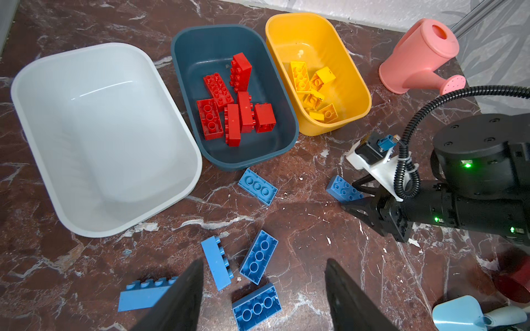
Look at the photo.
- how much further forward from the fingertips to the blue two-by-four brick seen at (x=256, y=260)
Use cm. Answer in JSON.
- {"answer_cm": 12.6}
